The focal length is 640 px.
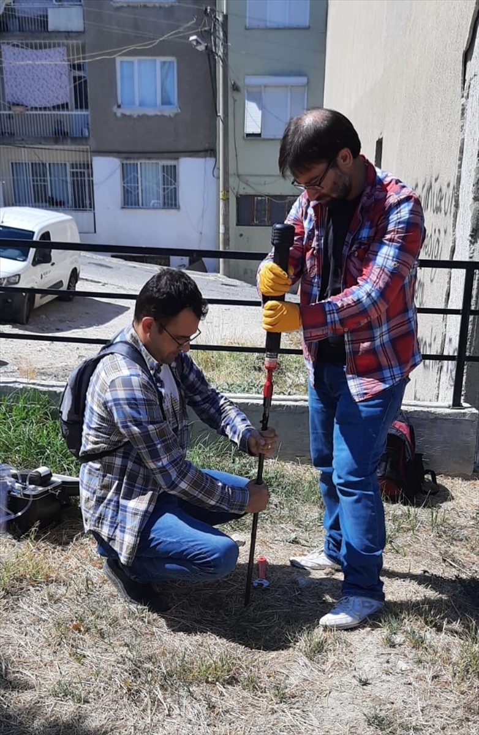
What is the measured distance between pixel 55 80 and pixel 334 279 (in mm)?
23503

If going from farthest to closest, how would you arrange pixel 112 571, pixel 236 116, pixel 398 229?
pixel 236 116 > pixel 112 571 > pixel 398 229

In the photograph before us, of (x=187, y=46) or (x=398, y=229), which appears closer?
(x=398, y=229)

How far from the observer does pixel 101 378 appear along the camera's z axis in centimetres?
248

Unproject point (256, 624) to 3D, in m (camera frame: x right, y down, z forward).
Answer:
(0.07, 1.08, 2.69)

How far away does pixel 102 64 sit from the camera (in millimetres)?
21922

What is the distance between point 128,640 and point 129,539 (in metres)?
0.41

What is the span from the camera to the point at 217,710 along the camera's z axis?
2.21m

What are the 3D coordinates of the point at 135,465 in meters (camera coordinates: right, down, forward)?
(-0.41, 0.39, 2.53)

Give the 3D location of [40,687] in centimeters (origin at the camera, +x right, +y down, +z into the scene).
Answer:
(-72, 115, 231)

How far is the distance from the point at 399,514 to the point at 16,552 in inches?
79.4

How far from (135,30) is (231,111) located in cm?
466

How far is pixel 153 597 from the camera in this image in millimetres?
2738

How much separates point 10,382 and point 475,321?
302 cm

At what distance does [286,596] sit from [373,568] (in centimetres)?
49

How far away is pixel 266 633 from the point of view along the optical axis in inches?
104

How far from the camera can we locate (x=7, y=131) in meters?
23.2

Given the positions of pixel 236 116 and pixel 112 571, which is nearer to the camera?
pixel 112 571

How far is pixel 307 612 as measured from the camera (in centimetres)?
277

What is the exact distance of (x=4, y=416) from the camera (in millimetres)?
4031

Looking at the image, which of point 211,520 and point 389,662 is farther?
point 211,520

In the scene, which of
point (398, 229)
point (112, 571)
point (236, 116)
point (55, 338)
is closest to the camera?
point (398, 229)

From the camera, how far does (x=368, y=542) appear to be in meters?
2.55
